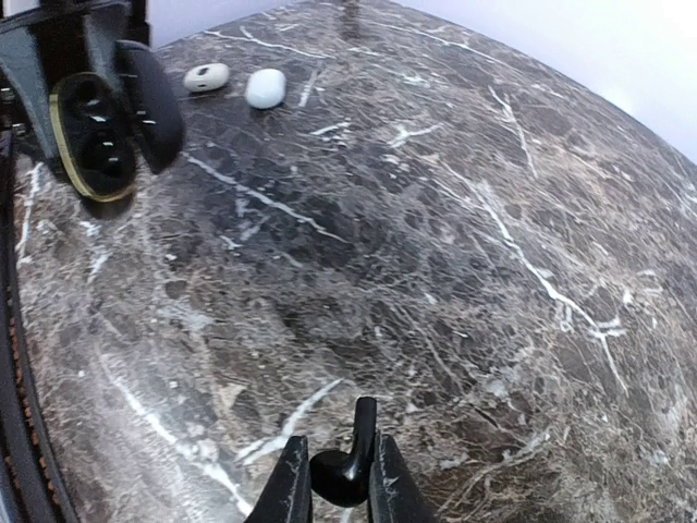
Q1. Is the point at column 457, row 148 nearer the camera than the point at column 208, row 428 is?
A1. No

Q2. Can you tell me whether the point at column 506, row 462 or the point at column 399, row 20 is closer to the camera?
A2. point at column 506, row 462

Q3. distance from camera to the point at column 506, row 202 in centimeters? Number only.
A3. 27.8

